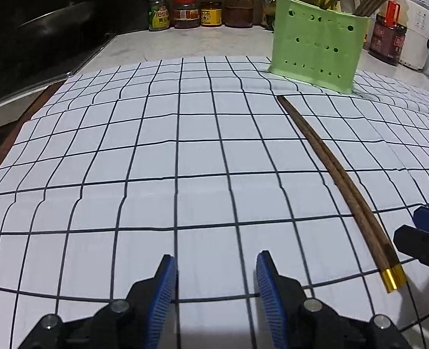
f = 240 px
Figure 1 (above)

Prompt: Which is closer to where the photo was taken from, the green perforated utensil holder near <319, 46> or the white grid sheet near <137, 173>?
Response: When the green perforated utensil holder near <319, 46> and the white grid sheet near <137, 173> are compared by distance to the camera, the closer is the white grid sheet.

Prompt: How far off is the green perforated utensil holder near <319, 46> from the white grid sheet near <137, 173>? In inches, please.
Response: The straight-line distance between the white grid sheet near <137, 173> and the green perforated utensil holder near <319, 46> is 12.1 inches.

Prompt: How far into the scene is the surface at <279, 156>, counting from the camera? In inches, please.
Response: The surface at <279, 156> has a depth from the camera of 8.1 inches.

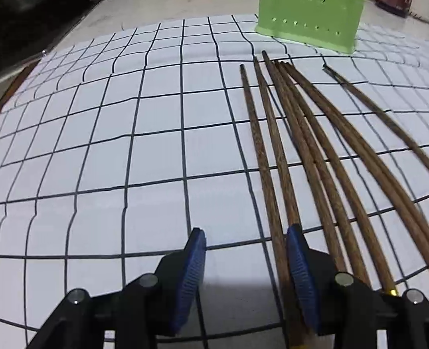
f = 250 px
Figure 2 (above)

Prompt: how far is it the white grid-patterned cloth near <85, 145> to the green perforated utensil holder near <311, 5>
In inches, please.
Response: The segment joining the white grid-patterned cloth near <85, 145> and the green perforated utensil holder near <311, 5> has a length of 11.4 inches.

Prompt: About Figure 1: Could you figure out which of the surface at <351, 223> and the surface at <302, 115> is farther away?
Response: Of the surface at <351, 223> and the surface at <302, 115>, the one farther from the camera is the surface at <302, 115>.

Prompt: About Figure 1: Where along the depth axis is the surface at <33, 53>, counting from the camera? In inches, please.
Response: Measured from the camera, the surface at <33, 53> is 17.6 inches away.

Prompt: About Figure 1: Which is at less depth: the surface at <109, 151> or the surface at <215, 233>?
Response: In the depth comparison of the surface at <109, 151> and the surface at <215, 233>, the closer one is the surface at <215, 233>.

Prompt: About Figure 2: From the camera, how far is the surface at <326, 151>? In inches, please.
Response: In camera coordinates, the surface at <326, 151> has a depth of 6.3 inches.

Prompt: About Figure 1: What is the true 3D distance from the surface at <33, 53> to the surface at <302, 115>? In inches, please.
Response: The distance from the surface at <33, 53> to the surface at <302, 115> is 26.2 inches.

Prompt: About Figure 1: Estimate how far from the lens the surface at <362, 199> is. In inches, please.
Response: Seen from the camera, the surface at <362, 199> lies at a depth of 6.7 inches.

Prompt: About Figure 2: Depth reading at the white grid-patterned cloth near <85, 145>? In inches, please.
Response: The camera sees the white grid-patterned cloth near <85, 145> at a depth of 7.1 inches.

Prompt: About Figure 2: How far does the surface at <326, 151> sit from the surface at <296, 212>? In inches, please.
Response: From the surface at <296, 212> to the surface at <326, 151> it is 2.2 inches.

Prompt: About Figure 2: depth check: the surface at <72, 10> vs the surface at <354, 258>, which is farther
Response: Seen from the camera, of the surface at <72, 10> and the surface at <354, 258> the further one is the surface at <72, 10>.

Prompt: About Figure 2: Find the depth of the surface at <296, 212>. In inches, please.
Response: The camera is separated from the surface at <296, 212> by 5.4 inches.

